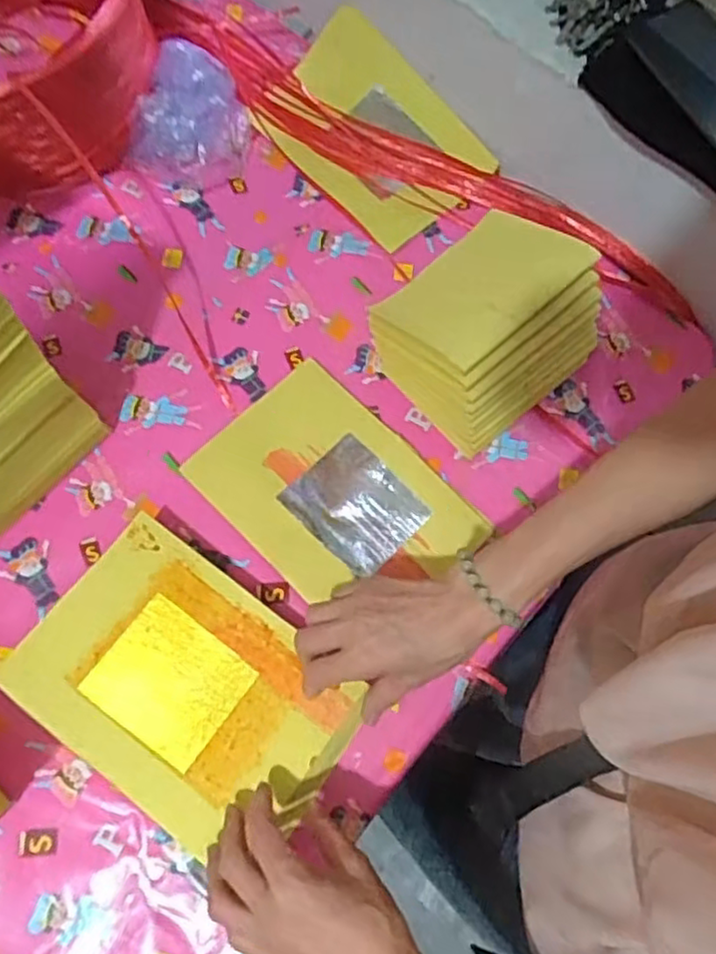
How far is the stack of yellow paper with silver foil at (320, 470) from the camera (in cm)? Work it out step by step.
Edge pixels: (264, 395), (435, 573)
Real size ~ 21.5 cm
Size in pixels = sqrt((435 - 264)**2 + (573 - 395)**2) = 247 px
Focal length ~ 680 px
Depth = focal length * real size / size in pixels = 680 * 21.5 / 247 = 59.2 cm
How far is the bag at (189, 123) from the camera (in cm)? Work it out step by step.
Edge pixels: (185, 41), (185, 187)
Real size ~ 14.7 cm
Size in pixels = 187 - 41 = 146 px
Depth = focal length * real size / size in pixels = 680 * 14.7 / 146 = 68.5 cm
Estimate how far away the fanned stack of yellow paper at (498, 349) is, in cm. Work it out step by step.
Edge pixels: (409, 401), (589, 245)
Real size ~ 20.9 cm
Size in pixels = sqrt((589 - 409)**2 + (401 - 245)**2) = 238 px
Depth = focal length * real size / size in pixels = 680 * 20.9 / 238 = 59.7 cm
